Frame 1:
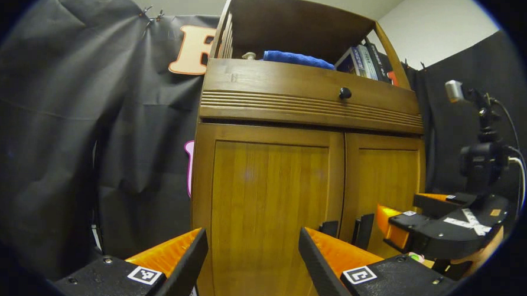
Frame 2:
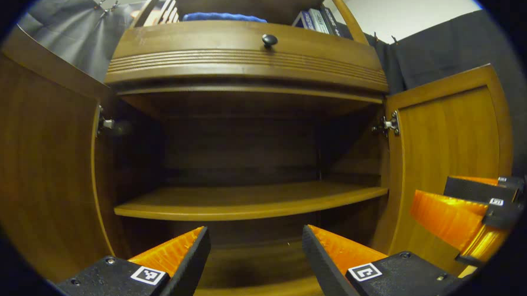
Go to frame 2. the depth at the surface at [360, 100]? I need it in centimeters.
It's roughly 32.1 cm from the lens.
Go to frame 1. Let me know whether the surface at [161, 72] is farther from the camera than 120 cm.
No
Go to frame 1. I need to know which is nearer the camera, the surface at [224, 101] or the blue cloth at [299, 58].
That would be the surface at [224, 101].
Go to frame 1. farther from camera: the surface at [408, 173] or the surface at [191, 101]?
The surface at [191, 101] is deeper.
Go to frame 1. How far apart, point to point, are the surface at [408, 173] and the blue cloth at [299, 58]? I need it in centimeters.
It's about 39.7 cm.
